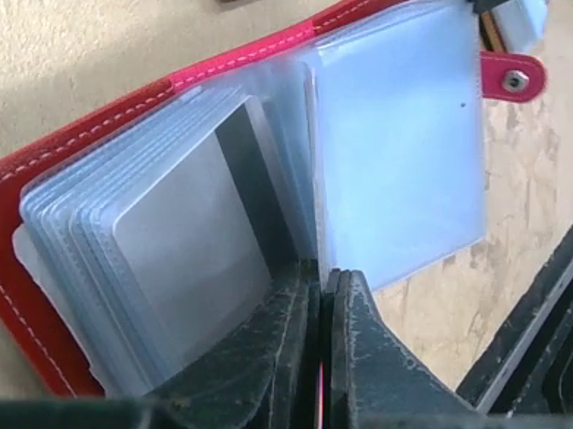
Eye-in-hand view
**Question:** So how far away from us is pixel (295, 330) in this picture in inches? Leave out the unit.
**Answer:** 4.0

**Question:** Now determine: pixel (466, 319) or pixel (151, 28), which is farther from the camera?
**Answer:** pixel (466, 319)

**Question:** Which is closer to the camera if you compare pixel (179, 365) and pixel (295, 333)?
**Answer:** pixel (295, 333)

**Question:** Estimate, in the real 3D scene, the distance from pixel (84, 135) to pixel (179, 365). In inches, please. Leave out the unit.
**Answer:** 2.1

**Question:** distance from camera to pixel (367, 229) in inches? Leave out the unit.
**Answer:** 7.8

**Question:** Tell me the distance between pixel (295, 330) and pixel (466, 319). In inches, please. Leave out the unit.
**Answer:** 8.9

**Question:** In the actual world, pixel (367, 229) is how far from pixel (151, 28) in inches? Leave out the unit.
**Answer:** 3.5

